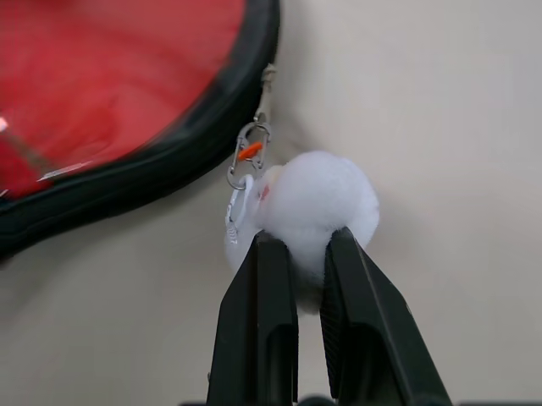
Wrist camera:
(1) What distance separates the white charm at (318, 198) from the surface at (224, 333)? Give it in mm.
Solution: 38mm.
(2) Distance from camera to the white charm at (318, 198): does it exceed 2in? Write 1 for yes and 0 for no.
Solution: 1
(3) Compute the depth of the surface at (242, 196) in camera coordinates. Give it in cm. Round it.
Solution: 11cm.
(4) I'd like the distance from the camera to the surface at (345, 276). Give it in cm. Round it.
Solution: 7cm.
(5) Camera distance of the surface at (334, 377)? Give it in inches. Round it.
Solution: 3in.
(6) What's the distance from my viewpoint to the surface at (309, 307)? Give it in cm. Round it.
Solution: 8cm.
